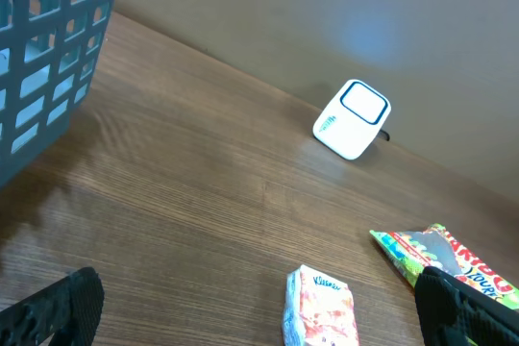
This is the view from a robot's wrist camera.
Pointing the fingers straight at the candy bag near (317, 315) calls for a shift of 4.3 centimetres right and 13.0 centimetres down.
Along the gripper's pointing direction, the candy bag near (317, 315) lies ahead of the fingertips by 9.5 centimetres.
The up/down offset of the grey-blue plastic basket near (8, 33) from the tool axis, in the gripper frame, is 6.8 centimetres up.
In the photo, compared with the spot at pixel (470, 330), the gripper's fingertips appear higher.
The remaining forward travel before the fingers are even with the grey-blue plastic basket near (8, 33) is 7.5 centimetres.
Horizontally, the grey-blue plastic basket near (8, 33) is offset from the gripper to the left.
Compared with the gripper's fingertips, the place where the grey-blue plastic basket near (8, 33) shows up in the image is higher.
